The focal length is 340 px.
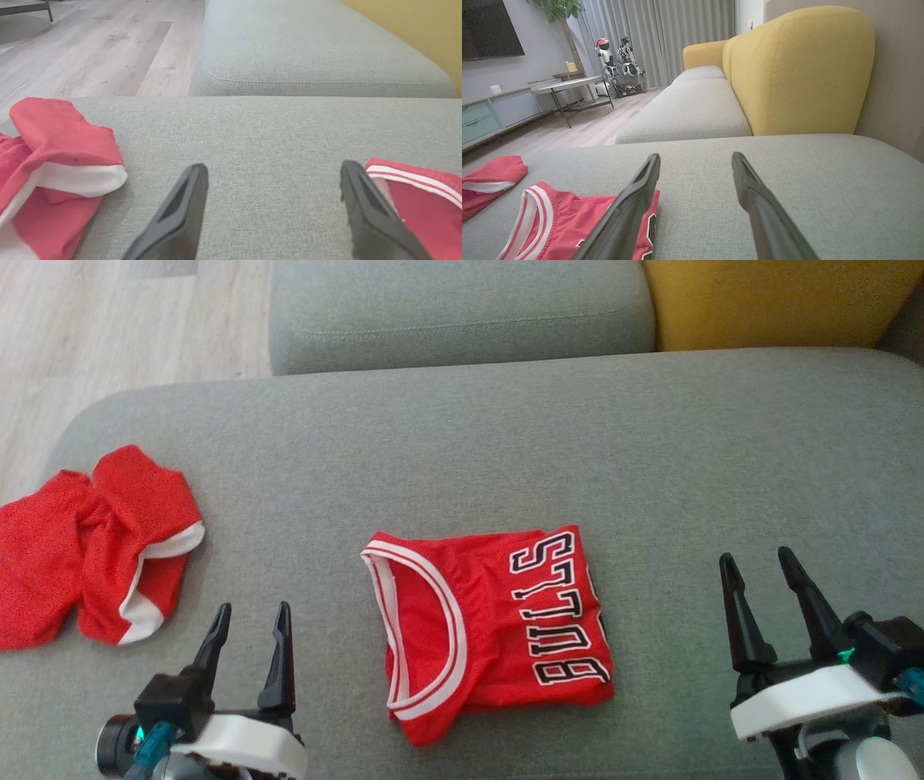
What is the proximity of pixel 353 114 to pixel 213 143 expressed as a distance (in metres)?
0.19

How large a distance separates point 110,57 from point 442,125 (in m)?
1.64

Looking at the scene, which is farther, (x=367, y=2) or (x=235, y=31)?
(x=367, y=2)

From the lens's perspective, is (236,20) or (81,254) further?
(236,20)

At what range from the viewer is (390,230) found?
72mm

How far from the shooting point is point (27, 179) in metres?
0.21

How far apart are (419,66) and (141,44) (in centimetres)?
156.6

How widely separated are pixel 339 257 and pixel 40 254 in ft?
0.63

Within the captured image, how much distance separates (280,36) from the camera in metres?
0.77

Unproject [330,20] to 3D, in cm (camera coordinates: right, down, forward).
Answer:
(28.1, -30.8, 92.6)

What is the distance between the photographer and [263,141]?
0.36m

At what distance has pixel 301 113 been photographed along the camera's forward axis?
0.42 m

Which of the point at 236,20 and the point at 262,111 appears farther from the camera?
the point at 236,20

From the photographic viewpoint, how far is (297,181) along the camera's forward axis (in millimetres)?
297

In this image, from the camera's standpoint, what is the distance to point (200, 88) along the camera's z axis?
0.67 metres

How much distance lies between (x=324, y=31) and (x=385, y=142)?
1.741ft

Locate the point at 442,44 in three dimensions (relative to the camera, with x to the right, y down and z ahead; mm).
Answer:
(515, -210, 762)

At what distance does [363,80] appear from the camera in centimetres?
63.5

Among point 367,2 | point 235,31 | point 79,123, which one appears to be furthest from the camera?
point 367,2

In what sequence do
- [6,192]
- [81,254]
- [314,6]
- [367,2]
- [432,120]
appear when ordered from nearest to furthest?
1. [6,192]
2. [81,254]
3. [432,120]
4. [314,6]
5. [367,2]

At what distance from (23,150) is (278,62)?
1.604 feet

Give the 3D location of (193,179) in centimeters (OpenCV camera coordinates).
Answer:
(-1.0, 1.4, 9.6)

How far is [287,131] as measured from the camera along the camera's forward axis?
1.233 ft
